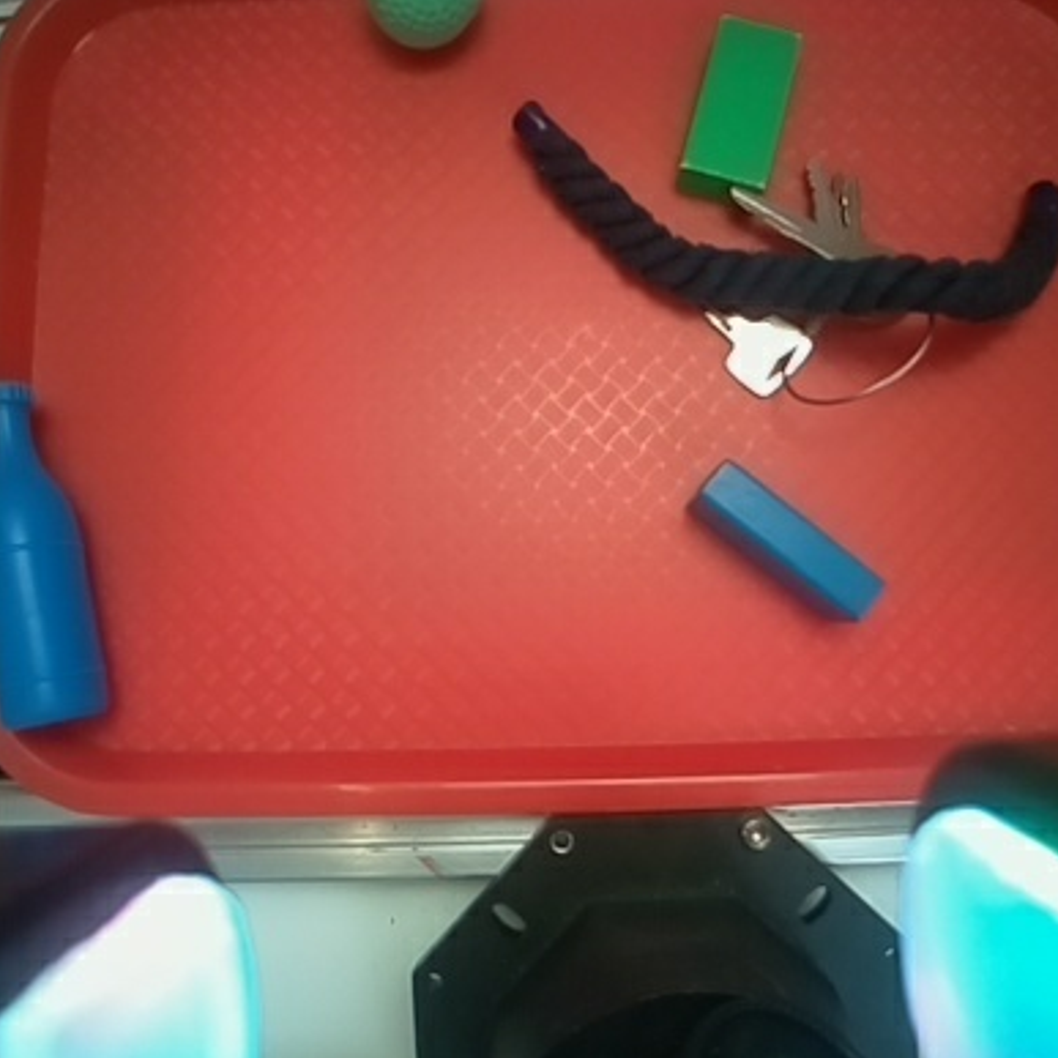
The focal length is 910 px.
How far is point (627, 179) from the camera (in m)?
0.315
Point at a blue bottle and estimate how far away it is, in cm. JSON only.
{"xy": [39, 594], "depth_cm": 27.3}
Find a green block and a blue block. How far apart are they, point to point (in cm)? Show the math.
Green block: at (742, 105), depth: about 30.6 cm
Blue block: at (788, 542), depth: about 28.7 cm
Offset in the image plane: about 15.1 cm
Depth offset = 30.6 - 28.7 = 1.9 cm
Distance = sqrt(offset in the image plane^2 + depth offset^2) = sqrt(15.1^2 + 1.9^2) = 15.2 cm
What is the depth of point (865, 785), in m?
0.279
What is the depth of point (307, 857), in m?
0.294
